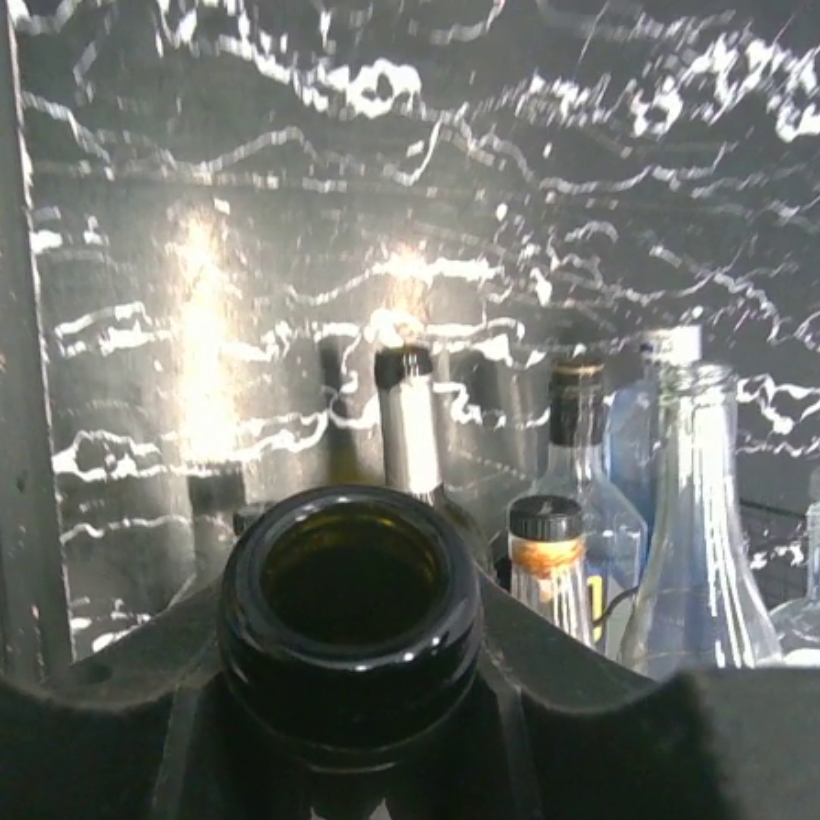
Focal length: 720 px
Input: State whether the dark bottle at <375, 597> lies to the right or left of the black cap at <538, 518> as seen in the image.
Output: left
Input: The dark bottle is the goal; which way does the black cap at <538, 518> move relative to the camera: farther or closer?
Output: closer
